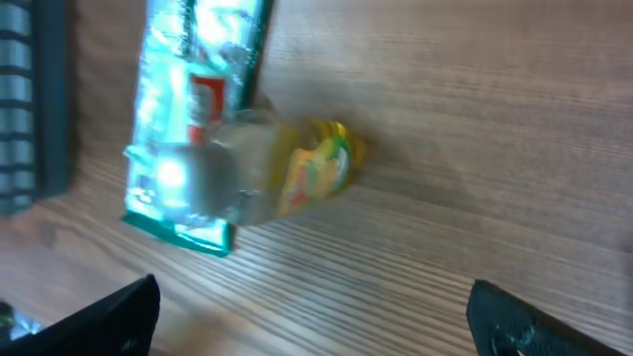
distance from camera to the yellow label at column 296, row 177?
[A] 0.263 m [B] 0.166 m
[B]
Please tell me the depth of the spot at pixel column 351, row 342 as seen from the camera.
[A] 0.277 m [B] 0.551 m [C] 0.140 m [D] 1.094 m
[A]
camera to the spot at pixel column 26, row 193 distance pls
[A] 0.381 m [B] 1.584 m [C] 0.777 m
[A]
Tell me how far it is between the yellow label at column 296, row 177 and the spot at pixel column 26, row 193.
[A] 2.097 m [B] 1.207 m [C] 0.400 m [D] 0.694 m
[C]
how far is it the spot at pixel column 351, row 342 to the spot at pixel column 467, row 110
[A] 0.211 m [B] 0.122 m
[A]
